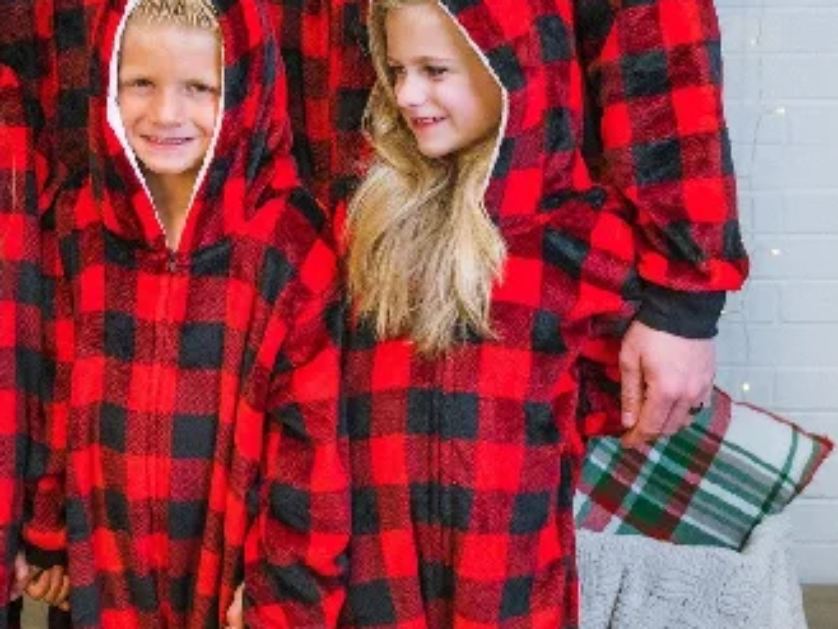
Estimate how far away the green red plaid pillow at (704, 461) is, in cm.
295.7
